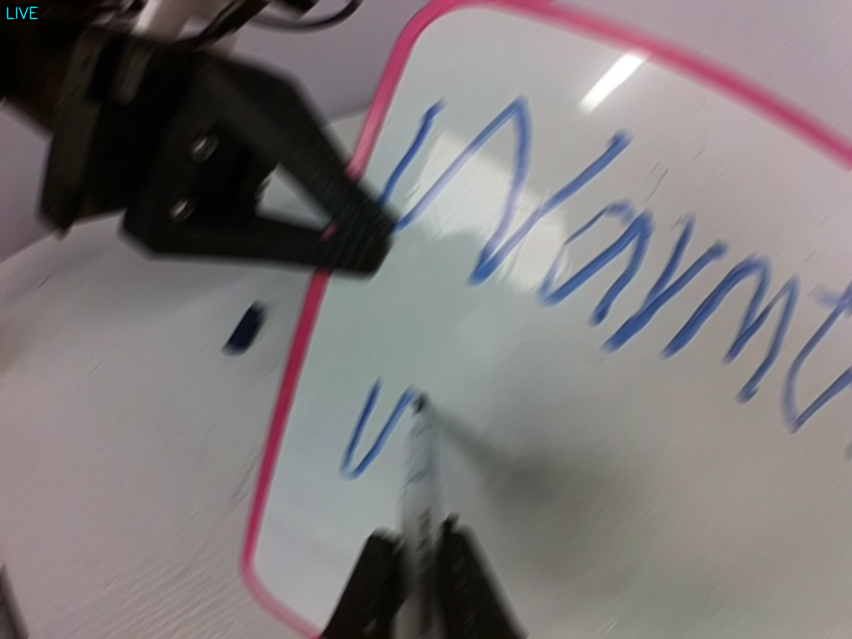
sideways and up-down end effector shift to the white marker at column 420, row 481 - Left by 0.1 cm, up by 0.4 cm.
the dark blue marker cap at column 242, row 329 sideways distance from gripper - Left by 13.5 cm.
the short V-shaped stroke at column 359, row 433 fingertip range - 6.4 cm.
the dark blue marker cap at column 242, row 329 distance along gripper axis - 23.7 cm.
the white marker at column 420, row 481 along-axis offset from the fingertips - 1.8 cm.
